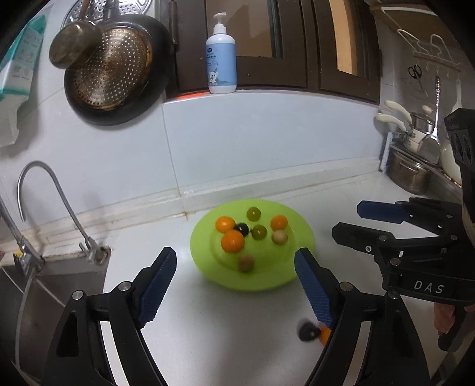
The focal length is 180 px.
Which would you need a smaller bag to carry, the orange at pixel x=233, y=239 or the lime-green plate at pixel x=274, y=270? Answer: the orange
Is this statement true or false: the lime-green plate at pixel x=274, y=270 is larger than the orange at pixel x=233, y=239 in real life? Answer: true
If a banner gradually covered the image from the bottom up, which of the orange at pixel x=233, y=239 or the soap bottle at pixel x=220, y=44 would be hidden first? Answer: the orange
